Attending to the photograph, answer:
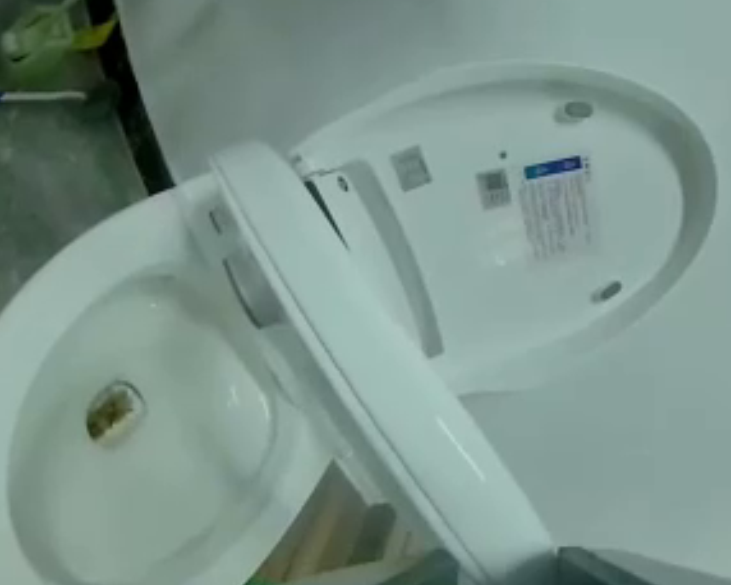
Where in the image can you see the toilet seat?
(359, 351)

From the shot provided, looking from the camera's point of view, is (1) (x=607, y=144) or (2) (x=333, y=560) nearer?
(1) (x=607, y=144)

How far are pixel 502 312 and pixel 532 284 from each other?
63 millimetres

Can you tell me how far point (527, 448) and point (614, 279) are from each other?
425mm

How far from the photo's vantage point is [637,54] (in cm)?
41.0

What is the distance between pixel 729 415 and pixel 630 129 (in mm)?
610

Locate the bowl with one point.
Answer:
(111, 455)

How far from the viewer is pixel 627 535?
724 millimetres

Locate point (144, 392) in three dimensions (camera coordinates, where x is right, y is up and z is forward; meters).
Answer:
(-0.331, -0.132, 0.567)

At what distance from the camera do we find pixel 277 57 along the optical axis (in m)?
0.64

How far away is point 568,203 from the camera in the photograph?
48.6 centimetres

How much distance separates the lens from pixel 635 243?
1.581 ft

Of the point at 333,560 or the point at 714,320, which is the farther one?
the point at 333,560

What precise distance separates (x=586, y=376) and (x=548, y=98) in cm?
47.7

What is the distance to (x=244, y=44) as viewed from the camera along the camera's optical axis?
25.88 inches

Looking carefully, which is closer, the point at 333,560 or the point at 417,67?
the point at 417,67

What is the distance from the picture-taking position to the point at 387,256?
55.8 cm

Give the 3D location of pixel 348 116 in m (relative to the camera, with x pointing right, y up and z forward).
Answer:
(-0.027, 0.209, 0.470)

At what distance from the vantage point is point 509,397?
2.277 feet
